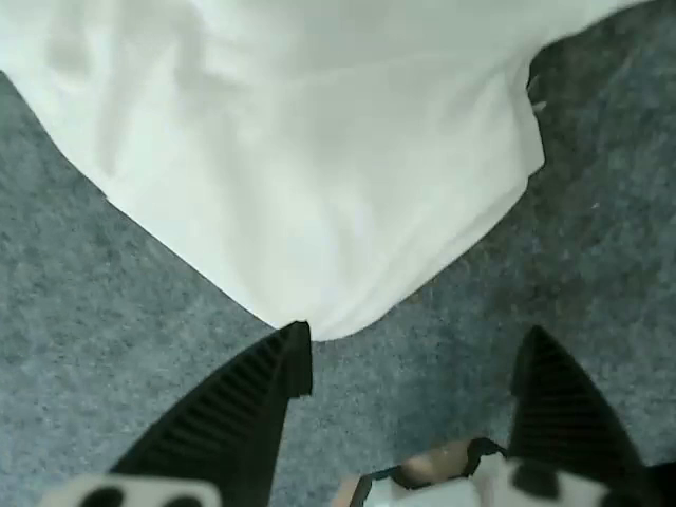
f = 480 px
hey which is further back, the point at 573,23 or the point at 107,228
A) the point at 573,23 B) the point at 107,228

B) the point at 107,228

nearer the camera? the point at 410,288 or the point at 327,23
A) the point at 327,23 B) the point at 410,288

A) the point at 327,23

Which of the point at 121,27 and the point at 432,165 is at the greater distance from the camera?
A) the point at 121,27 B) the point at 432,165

B) the point at 432,165

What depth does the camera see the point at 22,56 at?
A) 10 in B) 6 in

B) 6 in

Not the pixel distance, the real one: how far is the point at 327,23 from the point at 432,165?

2 in.

